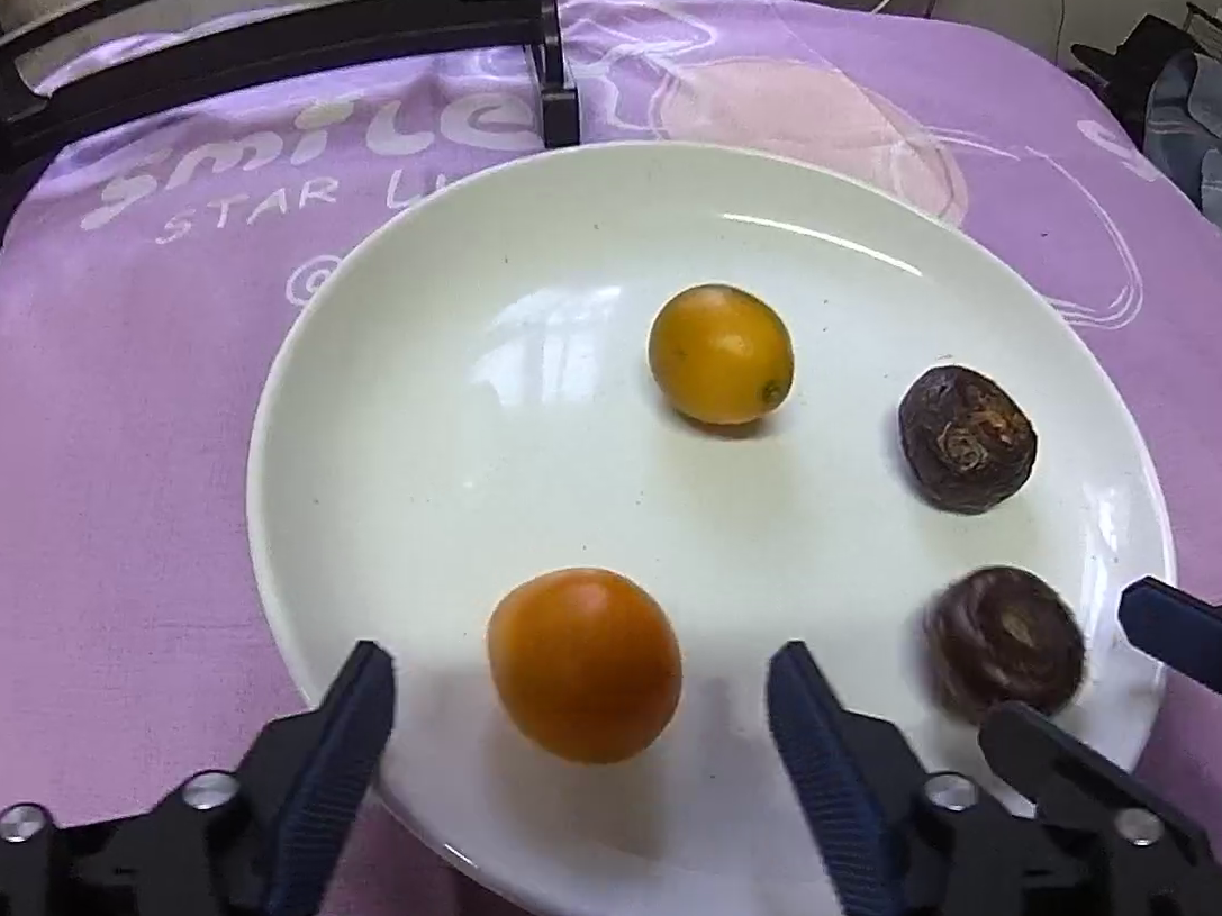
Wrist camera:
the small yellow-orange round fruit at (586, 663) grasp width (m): 0.034
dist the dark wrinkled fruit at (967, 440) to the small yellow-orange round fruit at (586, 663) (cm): 12.2
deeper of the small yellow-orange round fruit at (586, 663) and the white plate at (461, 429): white plate
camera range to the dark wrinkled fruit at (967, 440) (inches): 6.5
